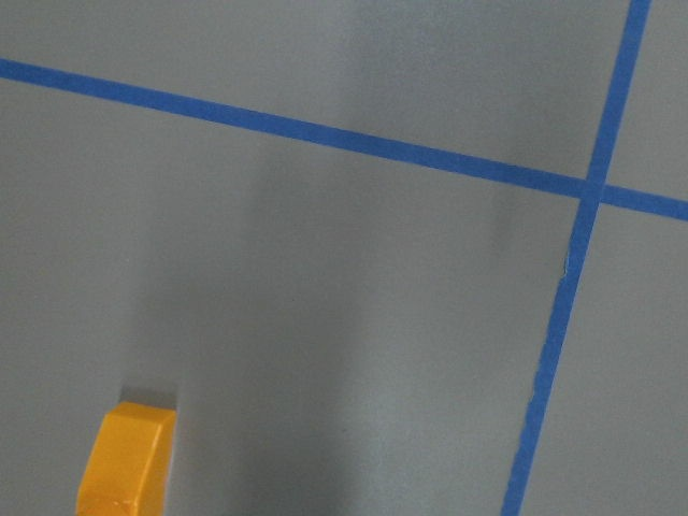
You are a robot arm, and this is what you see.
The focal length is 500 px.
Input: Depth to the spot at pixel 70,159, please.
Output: Maybe 26.6 centimeters.
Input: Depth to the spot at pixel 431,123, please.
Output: Maybe 25.6 centimeters.
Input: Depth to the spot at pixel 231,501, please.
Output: Maybe 27.6 centimeters.
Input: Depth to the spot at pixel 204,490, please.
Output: Maybe 27.6 centimeters.
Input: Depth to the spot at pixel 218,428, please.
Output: Maybe 27.3 centimeters.
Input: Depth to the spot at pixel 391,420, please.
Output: Maybe 26.8 centimeters.
